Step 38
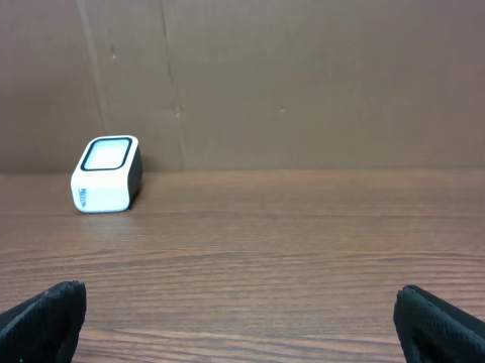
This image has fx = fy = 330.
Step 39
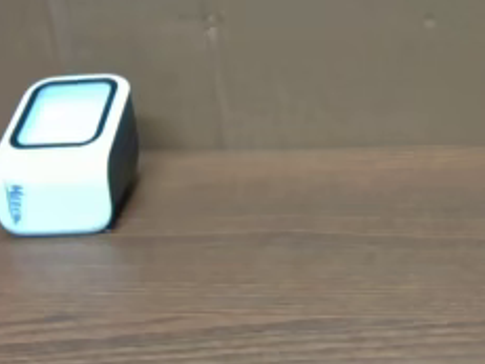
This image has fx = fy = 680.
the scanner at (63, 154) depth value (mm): 529
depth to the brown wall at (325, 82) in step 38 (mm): 561
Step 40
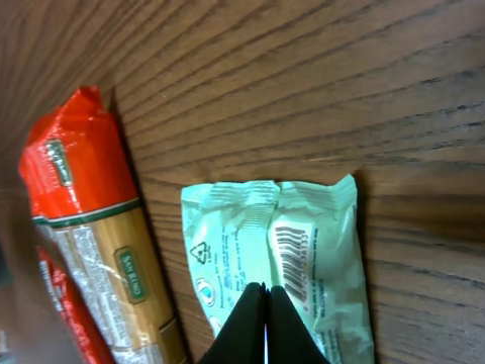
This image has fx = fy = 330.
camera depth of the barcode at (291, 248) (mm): 107
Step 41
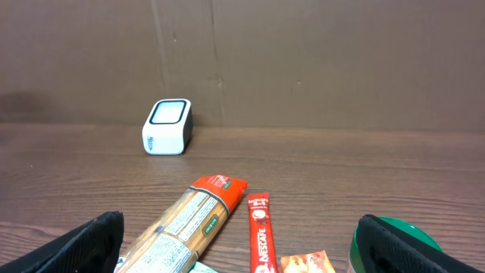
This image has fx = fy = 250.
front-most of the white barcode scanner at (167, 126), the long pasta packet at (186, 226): long pasta packet
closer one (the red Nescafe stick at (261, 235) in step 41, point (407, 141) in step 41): red Nescafe stick at (261, 235) in step 41
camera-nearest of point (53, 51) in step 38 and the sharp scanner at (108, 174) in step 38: sharp scanner at (108, 174) in step 38
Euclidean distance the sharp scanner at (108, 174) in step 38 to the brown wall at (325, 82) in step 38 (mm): 387
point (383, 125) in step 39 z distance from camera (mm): 619
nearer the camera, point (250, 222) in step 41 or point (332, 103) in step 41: point (250, 222) in step 41
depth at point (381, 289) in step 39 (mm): 428
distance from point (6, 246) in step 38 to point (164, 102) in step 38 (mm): 337
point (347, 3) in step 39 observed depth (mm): 578
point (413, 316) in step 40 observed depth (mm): 103
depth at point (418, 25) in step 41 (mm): 484
